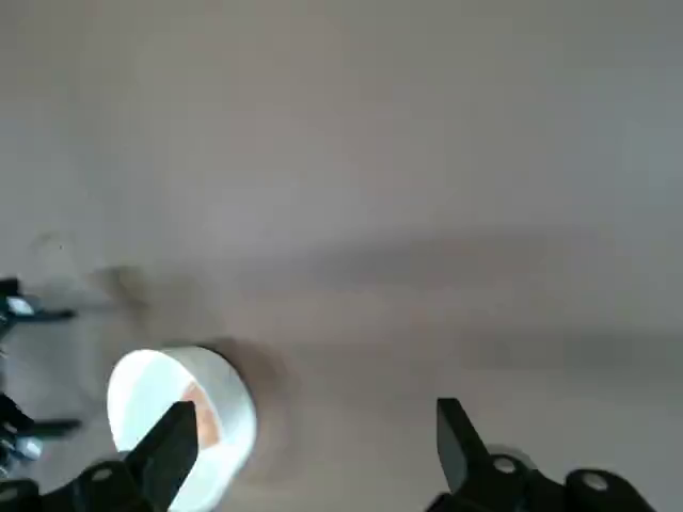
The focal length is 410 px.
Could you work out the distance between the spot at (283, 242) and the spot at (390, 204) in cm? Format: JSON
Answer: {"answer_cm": 8.2}
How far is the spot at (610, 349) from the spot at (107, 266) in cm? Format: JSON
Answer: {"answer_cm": 39.5}
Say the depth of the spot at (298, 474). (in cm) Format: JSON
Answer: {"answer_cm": 30.0}
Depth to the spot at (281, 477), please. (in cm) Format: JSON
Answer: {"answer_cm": 30.8}
